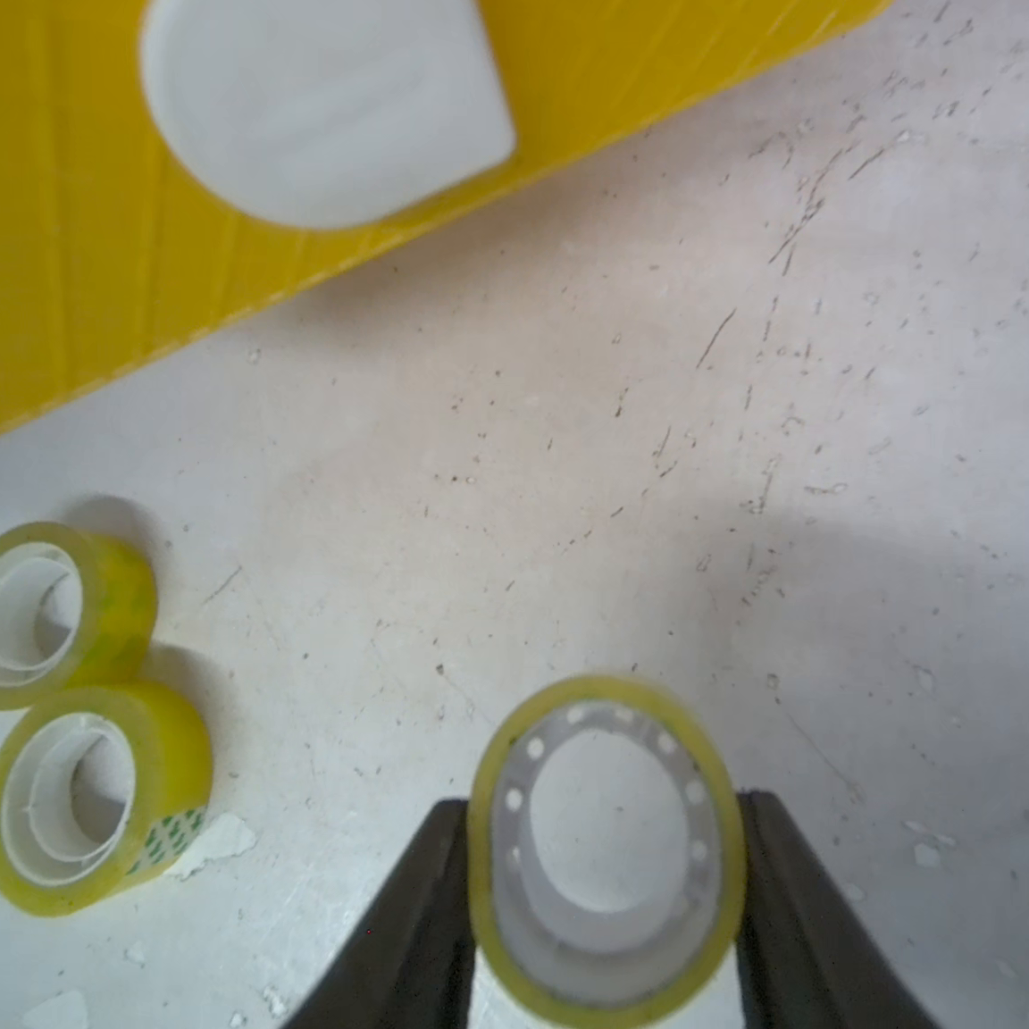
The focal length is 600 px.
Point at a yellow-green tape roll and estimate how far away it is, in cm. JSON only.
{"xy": [53, 607], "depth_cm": 17.9}
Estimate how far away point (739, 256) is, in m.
0.179
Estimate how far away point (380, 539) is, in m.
0.171
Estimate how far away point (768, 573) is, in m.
0.156
